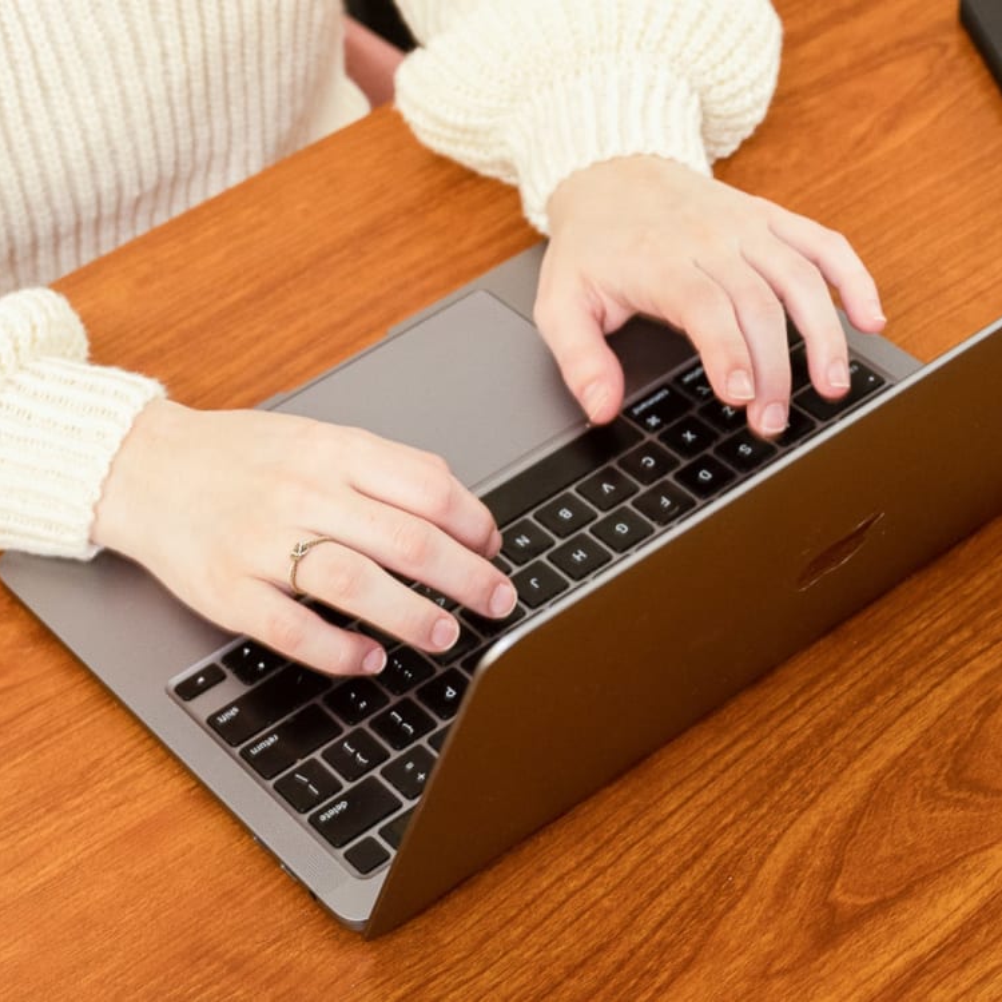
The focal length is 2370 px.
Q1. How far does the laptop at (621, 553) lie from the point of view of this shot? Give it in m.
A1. 0.675 m

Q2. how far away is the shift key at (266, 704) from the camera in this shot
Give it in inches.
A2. 25.6 in

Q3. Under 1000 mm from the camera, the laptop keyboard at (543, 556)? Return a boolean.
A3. true

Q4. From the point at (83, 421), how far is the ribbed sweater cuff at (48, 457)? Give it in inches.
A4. 0.6 in

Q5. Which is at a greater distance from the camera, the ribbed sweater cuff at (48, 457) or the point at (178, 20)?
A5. the point at (178, 20)

